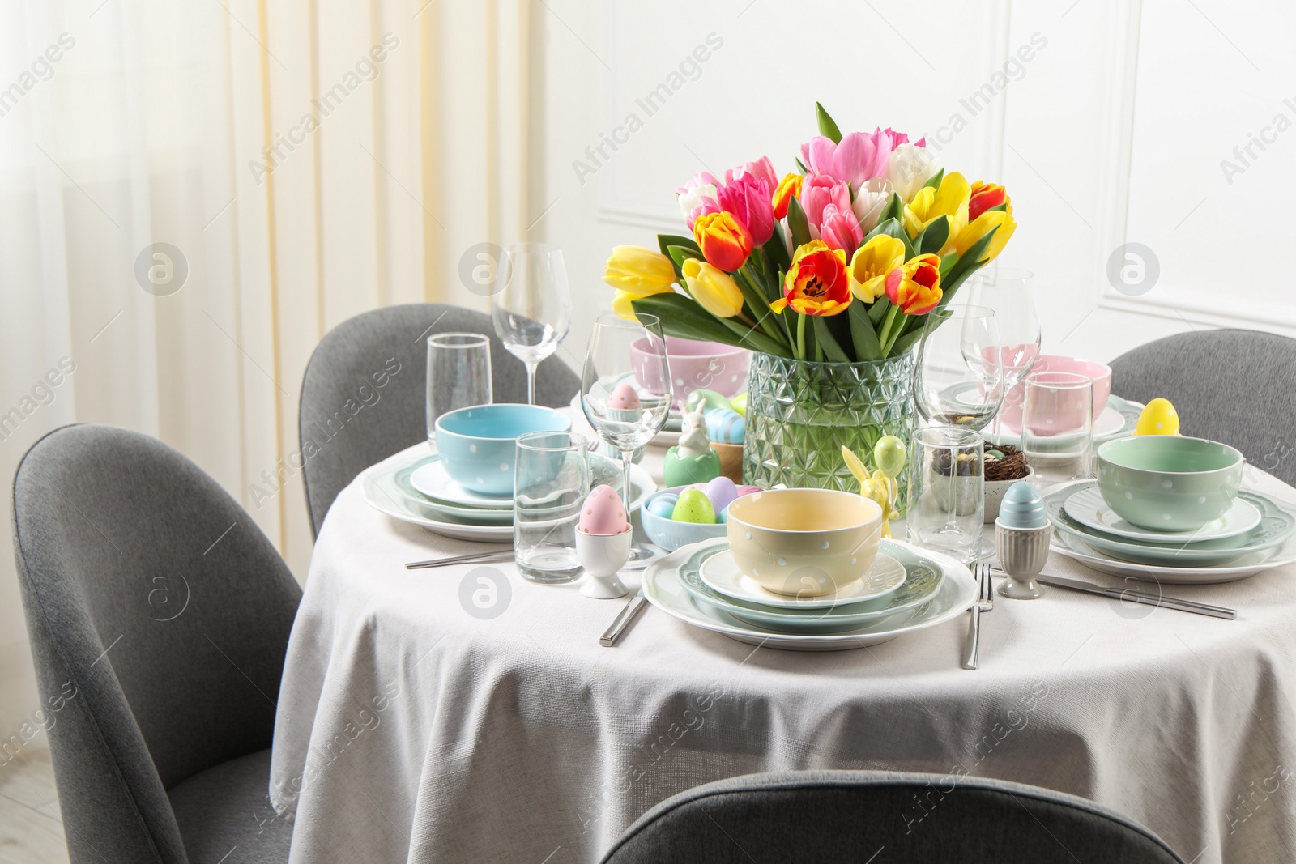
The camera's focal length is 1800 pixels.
I need the width of the wine glass seen at <628, 390>.
(a) 0.29 meters (b) 0.12 meters (c) 0.19 meters (d) 0.08 meters
d
How much length does the wine glass seen at <628, 390> have?
(a) 0.11 meters (b) 0.05 meters (c) 0.22 meters
c
Real size comparison: the small white dish seen at <849, 593> versus the green rimmed plate seen at <809, 618>. Which is bigger?
(a) the small white dish (b) the green rimmed plate
b
How much length does the bouquet of tulips seen at <818, 250> have?
(a) 0.65 meters (b) 0.37 meters
b
